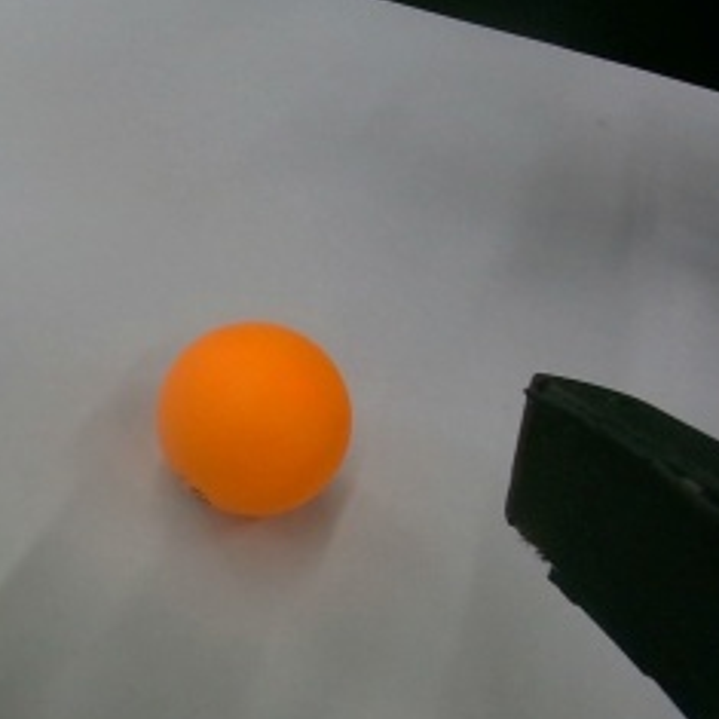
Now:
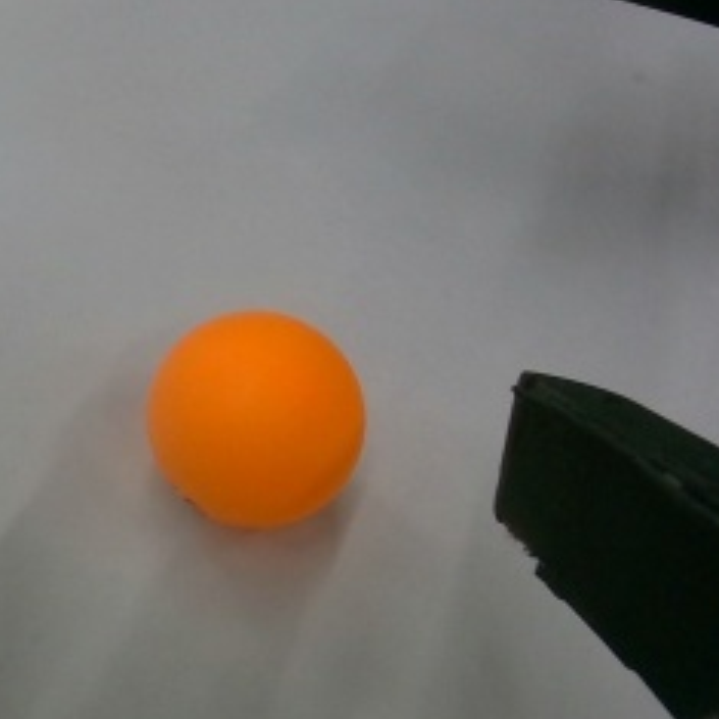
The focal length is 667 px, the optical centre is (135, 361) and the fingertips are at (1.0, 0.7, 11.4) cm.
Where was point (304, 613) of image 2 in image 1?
[300, 596]
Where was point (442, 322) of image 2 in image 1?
[424, 337]
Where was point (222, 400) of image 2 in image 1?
[225, 398]
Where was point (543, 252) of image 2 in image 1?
[515, 277]
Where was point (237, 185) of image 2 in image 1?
[235, 215]
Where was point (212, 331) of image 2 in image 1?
[216, 340]
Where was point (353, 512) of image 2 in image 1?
[343, 505]
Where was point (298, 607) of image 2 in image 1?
[294, 590]
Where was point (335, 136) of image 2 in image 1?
[326, 172]
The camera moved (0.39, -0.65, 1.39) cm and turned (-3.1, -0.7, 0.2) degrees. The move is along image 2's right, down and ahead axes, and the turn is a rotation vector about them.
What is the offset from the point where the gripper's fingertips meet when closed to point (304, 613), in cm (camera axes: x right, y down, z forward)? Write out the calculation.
In image 1: (300, 596)
Lens distortion: small
With the camera's turn undone = (300, 596) rotated by (3.1, 0.7, -0.2) degrees = (306, 556)
Disparity in y = 556 − 613 = -57 px
Pixels from centre = 556 − 361 = 195 px
Depth = (focal length × move down − pixels from centre × move ahead) / disparity = (667 × (-0.65) − 195 × 1.39) / (-57) = (-433.55 − 271.05) / (-57) = -704.6 / (-57) = 12.4 cm
Right of the camera = (x − centre x) × depth / focal length = (304 − 135) × 12.4 / 667 = 3.1 cm
Down from the camera = (y − centre y) × depth / focal length = (613 − 361) × 12.4 / 667 = 4.7 cm
From the fingertips = (right, down, depth) − fingertips = (3.1, 4.7, 12.4) − (1.0, 0.7, 11.4) = (2.1, 4.0, 1.0) cm
Between the fingers? no
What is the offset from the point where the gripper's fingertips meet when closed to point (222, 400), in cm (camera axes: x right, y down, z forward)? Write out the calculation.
In image 1: (225, 398)
Lens distortion: small
With the camera's turn undone = (225, 398) rotated by (3.1, 0.7, -0.2) degrees = (233, 362)
Disparity in y = 362 − 400 = -38 px
Pixels from centre = 362 − 361 = 1 px
Depth = (focal length × move down − pixels from centre × move ahead) / disparity = (667 × (-0.65) − 1 × 1.39) / (-38) = (-433.55 − 1.39) / (-38) = -434.94 / (-38) = 11.4 cm
Right of the camera = (x − centre x) × depth / focal length = (222 − 135) × 11.4 / 667 = 1.5 cm
Down from the camera = (y − centre y) × depth / focal length = (400 − 361) × 11.4 / 667 = 0.7 cm
From the fingertips = (right, down, depth) − fingertips = (1.5, 0.7, 11.4) − (1.0, 0.7, 11.4) = (0.5, 0.0, 0.0) cm
Between the fingers? yes
